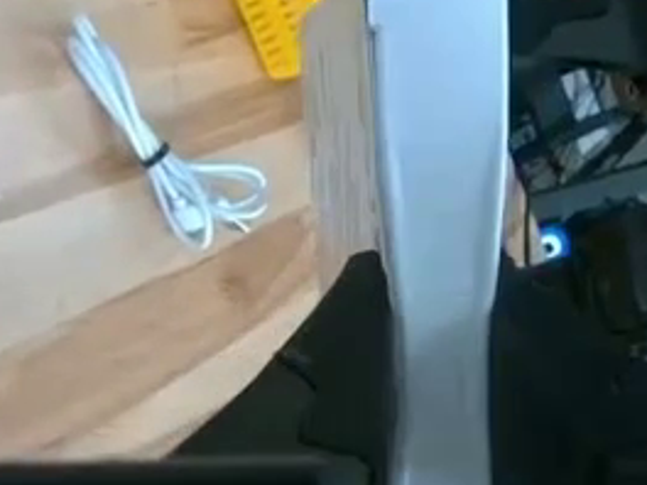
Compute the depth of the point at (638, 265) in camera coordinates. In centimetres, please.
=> It's about 46.1 centimetres away.
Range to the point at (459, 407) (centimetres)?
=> Somewhere near 9.2 centimetres.
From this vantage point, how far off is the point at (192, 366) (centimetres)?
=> 35.7 centimetres.
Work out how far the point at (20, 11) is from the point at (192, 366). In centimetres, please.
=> I'd say 16.6 centimetres.
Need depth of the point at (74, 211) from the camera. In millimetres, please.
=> The point at (74, 211) sits about 329 millimetres away.
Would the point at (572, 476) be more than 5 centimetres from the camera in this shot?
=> Yes.
